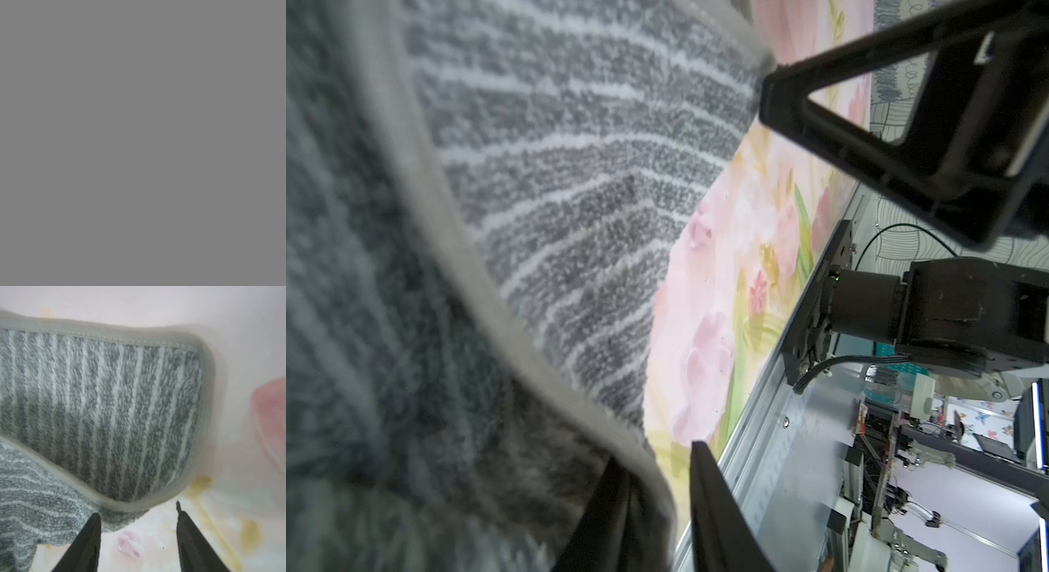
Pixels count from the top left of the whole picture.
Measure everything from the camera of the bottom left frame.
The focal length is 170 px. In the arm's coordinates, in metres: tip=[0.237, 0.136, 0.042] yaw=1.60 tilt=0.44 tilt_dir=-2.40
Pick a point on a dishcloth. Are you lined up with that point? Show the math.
Dishcloth: at (67, 393)
Where the gripper would land: (151, 493)
Gap right in the image ≈ -0.061 m
Gap up in the image ≈ 0.068 m
Image right, in the arm's axes = (cos(yaw), sin(yaw)) = (cos(1.60), sin(1.60)) = (-0.029, 1.000)
Image up, in the arm's axes = (-sin(yaw), cos(yaw)) = (-1.000, -0.029)
Move = gap right × image right + gap up × image up = -0.061 × (-0.029, 1.000) + 0.068 × (-1.000, -0.029) = (-0.066, -0.063) m
Target = tip + move = (0.237, 0.136) + (-0.066, -0.063) = (0.171, 0.073) m
Distance to move = √((-0.066)² + (-0.063)²) = 0.091 m
Lined up (within 0.02 m)? 0.091 ≥ 0.02, so no
